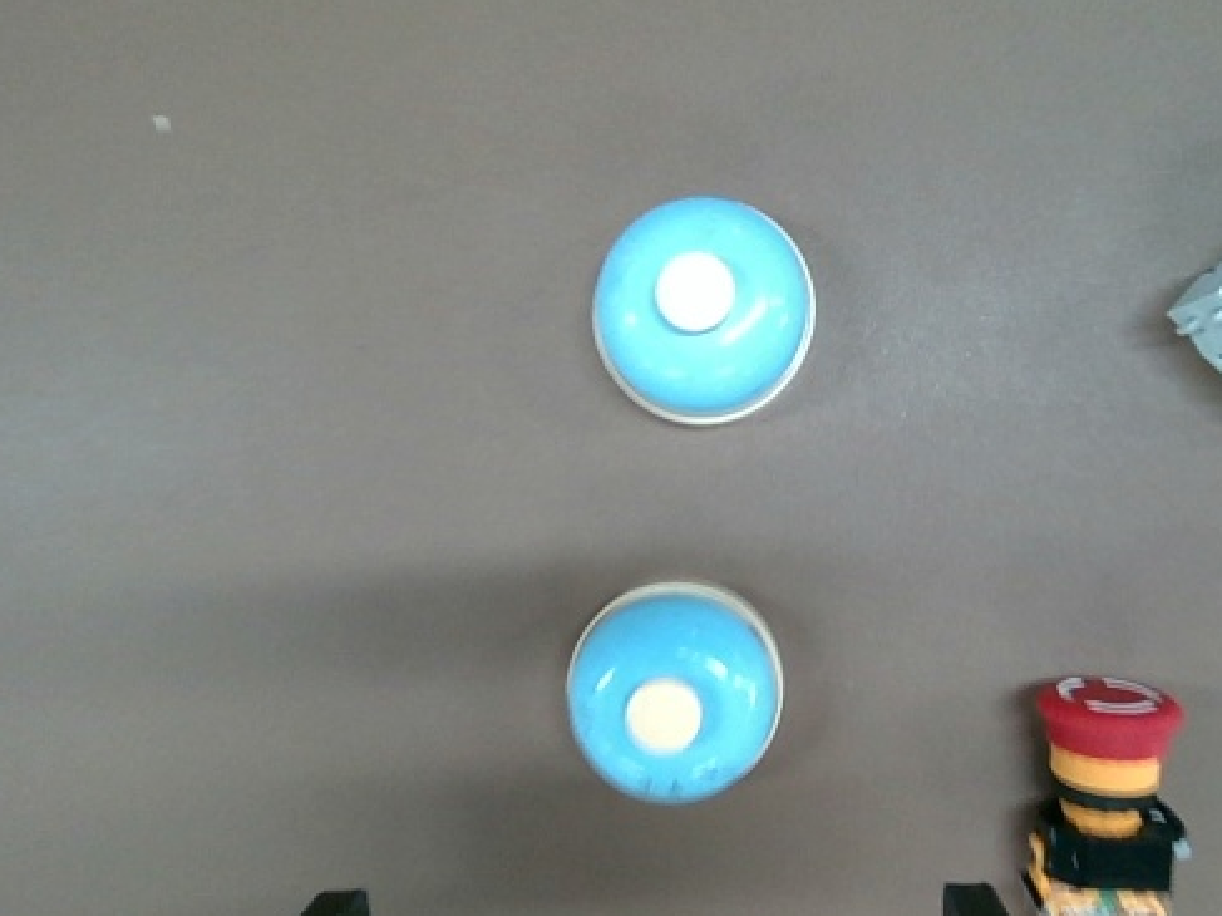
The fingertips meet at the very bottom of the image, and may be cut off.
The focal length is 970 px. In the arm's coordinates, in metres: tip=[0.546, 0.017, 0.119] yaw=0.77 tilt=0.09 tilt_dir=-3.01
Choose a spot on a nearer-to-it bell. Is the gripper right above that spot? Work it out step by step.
Nearer-to-it bell: at (678, 693)
Where the gripper would land: (704, 748)
Offset right in the image ≈ -0.007 m
Offset up in the image ≈ 0.015 m
Image right, in the arm's axes = (cos(yaw), sin(yaw)) = (cos(0.77), sin(0.77)) = (0.718, 0.696)
Image up, in the arm's axes = (-sin(yaw), cos(yaw)) = (-0.696, 0.718)
Move = offset right * image right + offset up * image up = -0.007 * (0.718, 0.696) + 0.015 * (-0.696, 0.718) = (-0.015, 0.006) m
New position = tip + move = (0.546, 0.017) + (-0.015, 0.006) = (0.531, 0.023) m
Length of the move = sqrt((-0.015)^2 + 0.006^2) = 0.016 m
Lined up (within 0.02 m)? 0.016 < 0.02, so yes
